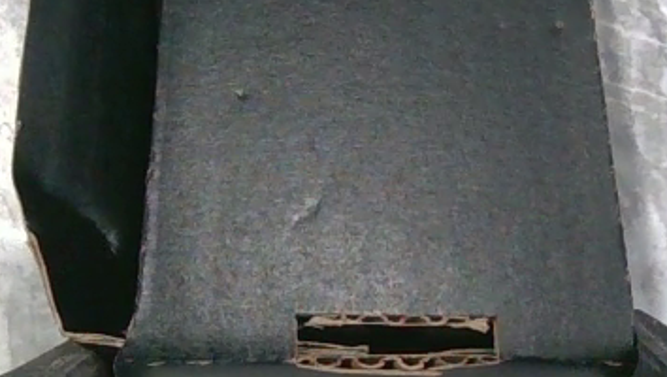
depth at the point at (260,336):
11.7 centimeters
estimated depth of the point at (223,80):
13.4 centimeters
the point at (117,219) distance to camera:
13.0 centimeters
the point at (394,142) distance from viewpoint:
13.3 centimeters
the point at (483,131) observed depth:
13.5 centimeters
